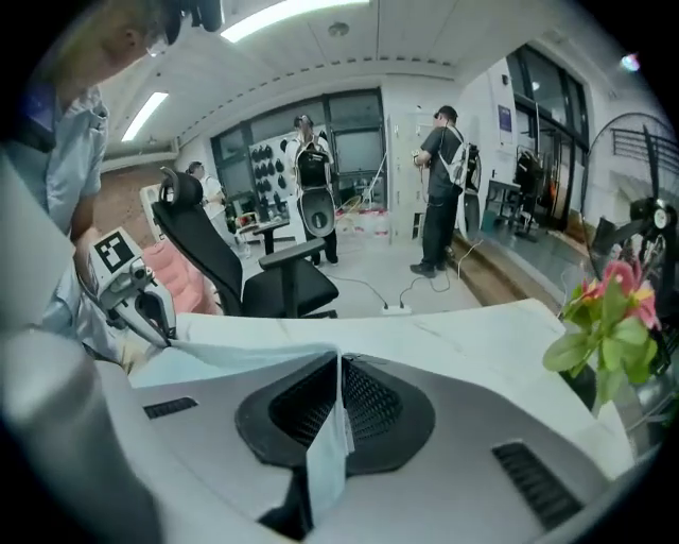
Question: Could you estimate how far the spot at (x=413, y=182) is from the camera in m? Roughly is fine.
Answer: 1.9

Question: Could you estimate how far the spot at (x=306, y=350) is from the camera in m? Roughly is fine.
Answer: 0.2

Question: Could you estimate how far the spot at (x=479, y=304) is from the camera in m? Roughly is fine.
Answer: 1.1

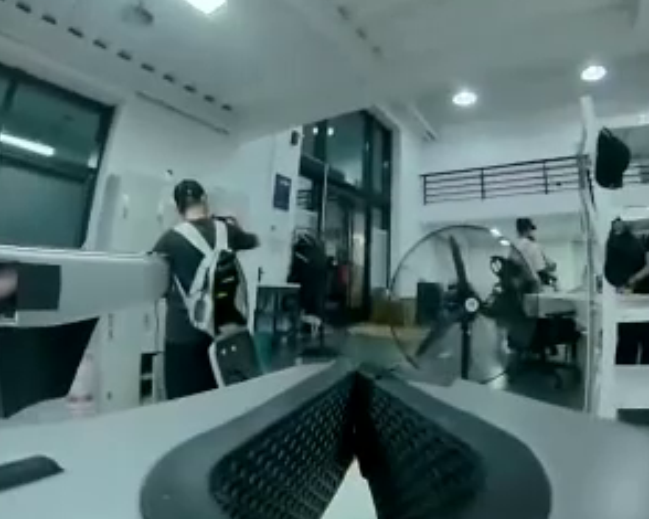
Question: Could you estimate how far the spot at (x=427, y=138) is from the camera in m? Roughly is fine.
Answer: 7.7

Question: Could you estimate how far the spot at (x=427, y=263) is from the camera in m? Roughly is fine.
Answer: 1.6

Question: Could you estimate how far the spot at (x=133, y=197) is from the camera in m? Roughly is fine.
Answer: 2.4

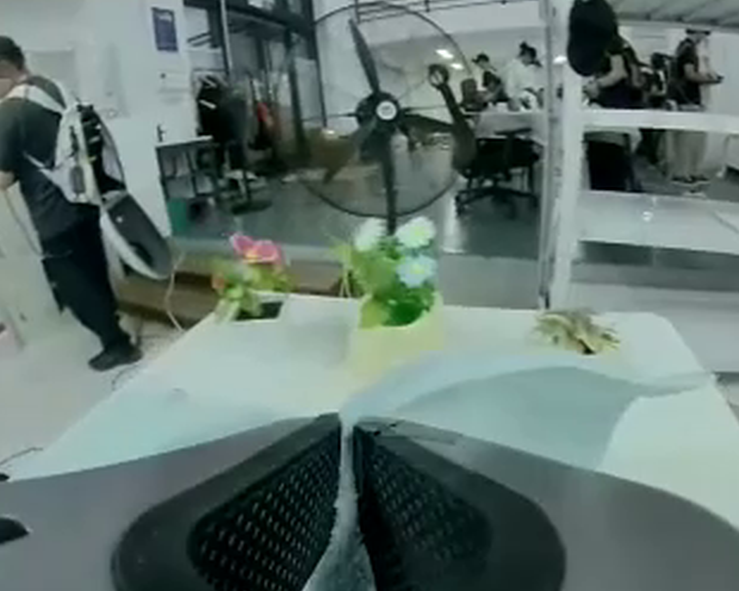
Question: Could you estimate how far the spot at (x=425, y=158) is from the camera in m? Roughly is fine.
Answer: 1.3

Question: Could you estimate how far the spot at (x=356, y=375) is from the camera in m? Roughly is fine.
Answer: 0.4

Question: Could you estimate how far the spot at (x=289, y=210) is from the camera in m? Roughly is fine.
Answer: 3.2

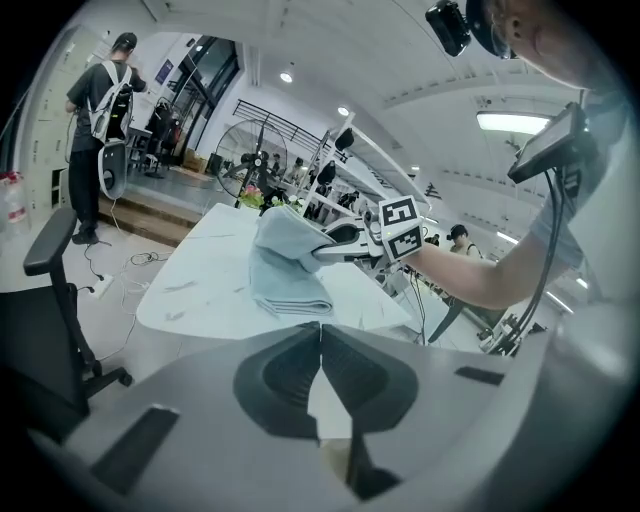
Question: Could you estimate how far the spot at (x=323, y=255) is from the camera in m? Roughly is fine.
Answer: 0.3

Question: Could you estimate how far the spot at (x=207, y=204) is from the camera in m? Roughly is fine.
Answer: 1.9

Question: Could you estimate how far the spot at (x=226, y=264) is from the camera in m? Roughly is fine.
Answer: 0.3

